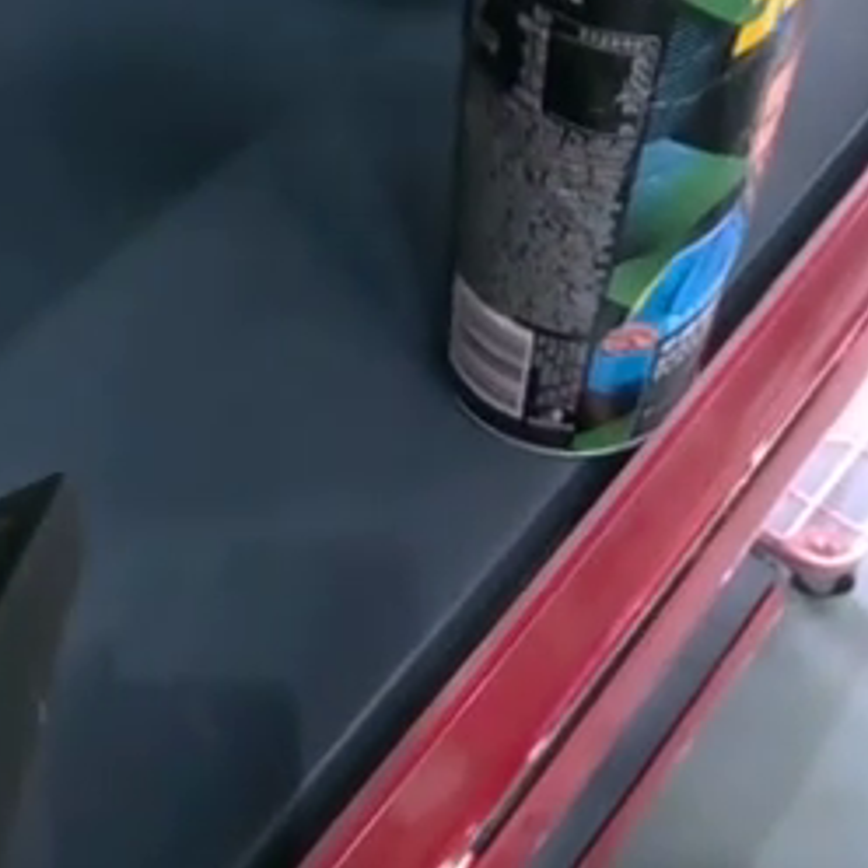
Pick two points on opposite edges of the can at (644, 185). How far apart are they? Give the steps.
Actual span ≈ 5.7 cm
Opposite edges: (455, 173), (752, 192)
Span in pixels = √((752 - 455)² + (192 - 173)²) = 298 px
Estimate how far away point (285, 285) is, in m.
0.303
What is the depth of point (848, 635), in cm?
133.3
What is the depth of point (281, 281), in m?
0.304
